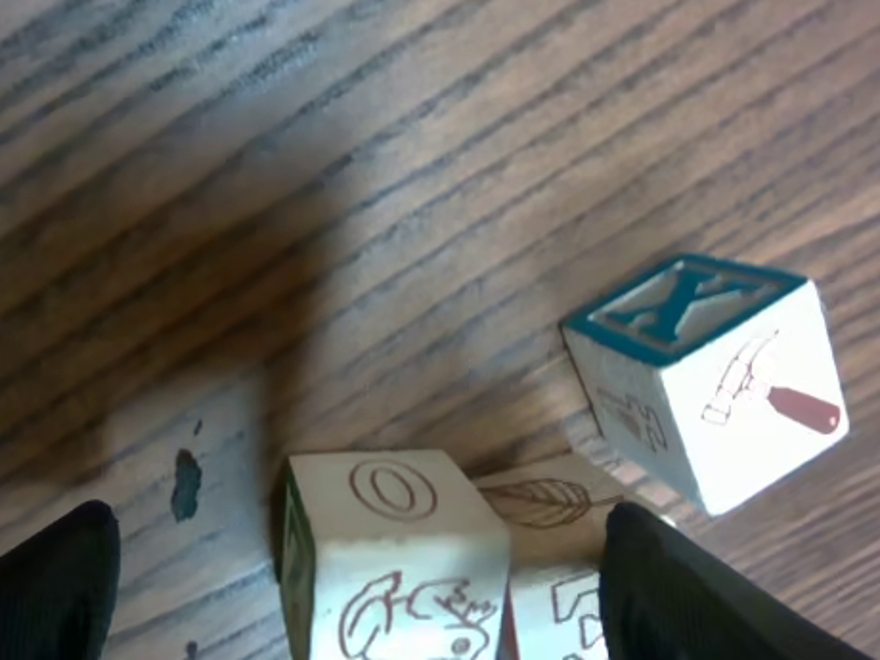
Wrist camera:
<question>If the end effector should aim straight at the block at [699, 345], what in-plane move is needed (cm)?</question>
<answer>5.4 cm to the right / 2.7 cm up</answer>
<question>Along the approach axis only, how far from the fingertips to the cream cube at [553, 496] (cm)?</question>
<answer>approx. 1.7 cm</answer>
<question>Is the tool tip left of the cream cube at [553, 496]? (Y/N)</question>
<answer>Y</answer>
<question>Forward gap along the gripper's pointing direction between gripper tips and the block at [699, 345] (cm)?</question>
<answer>approx. 1.2 cm</answer>
